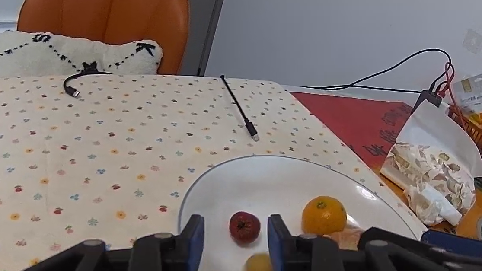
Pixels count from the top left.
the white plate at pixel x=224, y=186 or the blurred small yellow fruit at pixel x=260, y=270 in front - the blurred small yellow fruit
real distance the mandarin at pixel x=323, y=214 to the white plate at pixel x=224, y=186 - 8.6 cm
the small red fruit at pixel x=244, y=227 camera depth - 23.7 cm
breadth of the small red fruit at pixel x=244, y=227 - 2.4 cm
